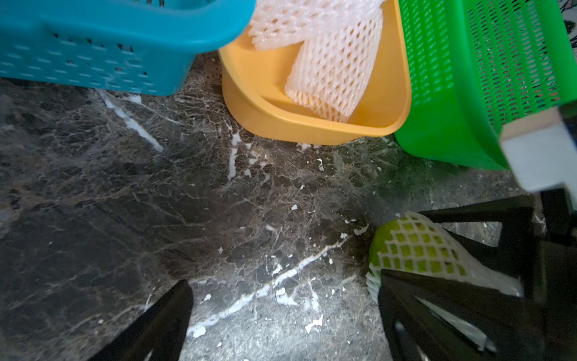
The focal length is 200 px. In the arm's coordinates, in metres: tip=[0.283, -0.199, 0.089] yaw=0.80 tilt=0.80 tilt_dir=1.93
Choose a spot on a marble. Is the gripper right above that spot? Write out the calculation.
Marble: pixel (123, 218)
Spot straight below the gripper: (246, 264)
Error right in the image ~ -0.085 m
Error up in the image ~ 0.033 m
Image right, in the arm's axes = (cos(yaw), sin(yaw)) = (cos(0.80), sin(0.80)) = (0.697, 0.717)
Image up, in the arm's axes = (-sin(yaw), cos(yaw)) = (-0.717, 0.697)
Move = error right * image right + error up * image up = -0.085 * (0.697, 0.717) + 0.033 * (-0.717, 0.697) = (-0.083, -0.038) m
Target = tip + move = (0.283, -0.199) + (-0.083, -0.038) = (0.200, -0.237) m
Length of the move = sqrt((-0.083)**2 + (-0.038)**2) = 0.091 m
Lined up (within 0.02 m)? 0.091 >= 0.02, so no
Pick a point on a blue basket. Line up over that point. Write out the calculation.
Blue basket: pixel (145, 58)
Spot straight below the gripper: (246, 264)
Error right in the image ~ -0.070 m
Error up in the image ~ 0.104 m
Image right, in the arm's axes = (cos(yaw), sin(yaw)) = (cos(0.80), sin(0.80)) = (0.697, 0.717)
Image up, in the arm's axes = (-sin(yaw), cos(yaw)) = (-0.717, 0.697)
Move = error right * image right + error up * image up = -0.070 * (0.697, 0.717) + 0.104 * (-0.717, 0.697) = (-0.123, 0.022) m
Target = tip + move = (0.283, -0.199) + (-0.123, 0.022) = (0.160, -0.177) m
Length of the move = sqrt((-0.123)**2 + 0.022**2) = 0.125 m
Lined up before the move (within 0.02 m)? 0.125 >= 0.02, so no
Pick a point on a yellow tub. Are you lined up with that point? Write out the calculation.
Yellow tub: pixel (255, 72)
Spot straight below the gripper: (246, 264)
Error right in the image ~ 0.001 m
Error up in the image ~ 0.161 m
Image right, in the arm's axes = (cos(yaw), sin(yaw)) = (cos(0.80), sin(0.80)) = (0.697, 0.717)
Image up, in the arm's axes = (-sin(yaw), cos(yaw)) = (-0.717, 0.697)
Move = error right * image right + error up * image up = 0.001 * (0.697, 0.717) + 0.161 * (-0.717, 0.697) = (-0.115, 0.113) m
Target = tip + move = (0.283, -0.199) + (-0.115, 0.113) = (0.168, -0.086) m
Length of the move = sqrt((-0.115)**2 + 0.113**2) = 0.161 m
Lined up (within 0.02 m)? 0.161 >= 0.02, so no
